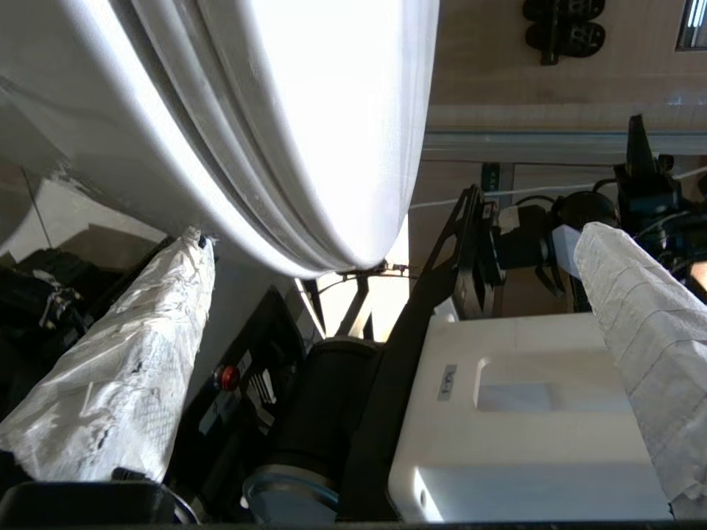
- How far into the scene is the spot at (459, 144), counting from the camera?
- About 116.3 cm.
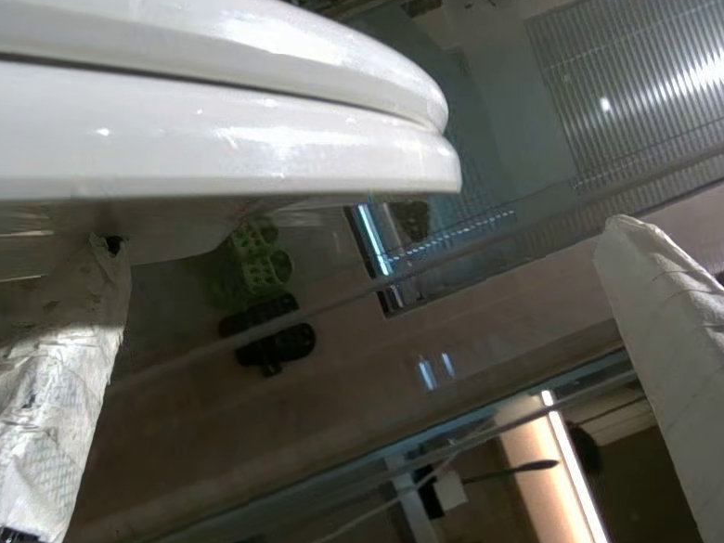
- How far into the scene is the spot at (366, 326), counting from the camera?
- About 151.7 cm.
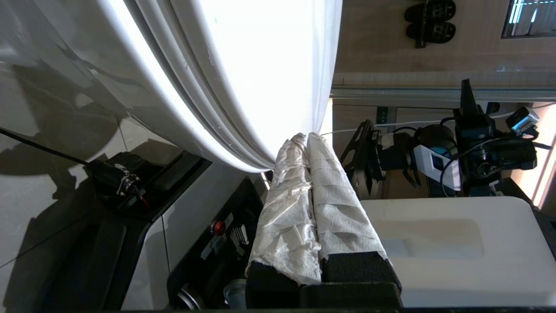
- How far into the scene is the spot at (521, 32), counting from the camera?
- About 118.3 cm.
